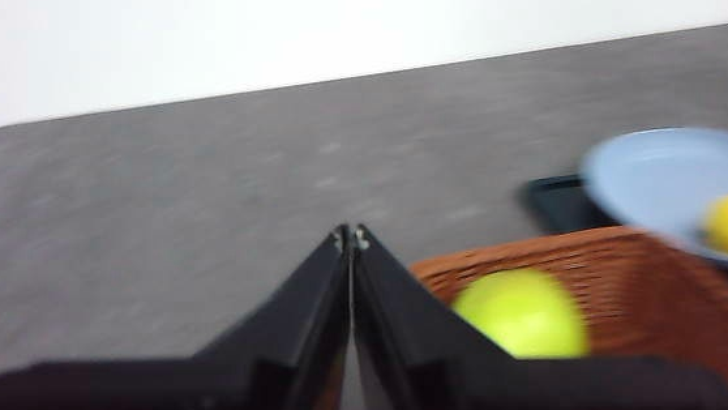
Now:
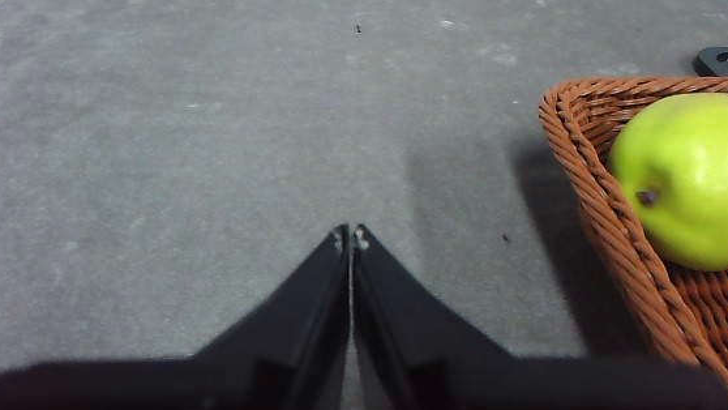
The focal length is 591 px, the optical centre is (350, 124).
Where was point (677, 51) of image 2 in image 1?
[509, 185]
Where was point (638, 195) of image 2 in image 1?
hidden
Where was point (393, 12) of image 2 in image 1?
[280, 177]
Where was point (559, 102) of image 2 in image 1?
hidden
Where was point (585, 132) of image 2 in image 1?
hidden
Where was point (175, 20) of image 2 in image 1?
[83, 218]
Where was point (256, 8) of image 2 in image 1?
[157, 192]
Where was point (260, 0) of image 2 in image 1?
[160, 182]
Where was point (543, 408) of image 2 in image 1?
on the gripper
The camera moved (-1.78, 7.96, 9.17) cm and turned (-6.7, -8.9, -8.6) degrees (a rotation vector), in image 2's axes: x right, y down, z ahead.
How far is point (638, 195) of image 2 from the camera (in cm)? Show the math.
In image 1: hidden, so can't triangulate
Estimated depth ≈ 24.1 cm
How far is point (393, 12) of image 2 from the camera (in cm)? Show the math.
In image 1: (280, 177)
Lens distortion: small
Without the rotation = (280, 177) rotated by (6.7, 8.9, 8.6) degrees = (370, 104)
Shift in y = 104 − 12 = 92 px
Pixels from centre = 104 − 124 = -20 px
Depth = (focal length × move down − pixels from centre × move ahead) ÷ shift = (591 × 7.96 − (-20) × 9.17) ÷ 92 = (4704.36 − (-183.4)) ÷ 92 = 4887.76 ÷ 92 = 53.1 cm
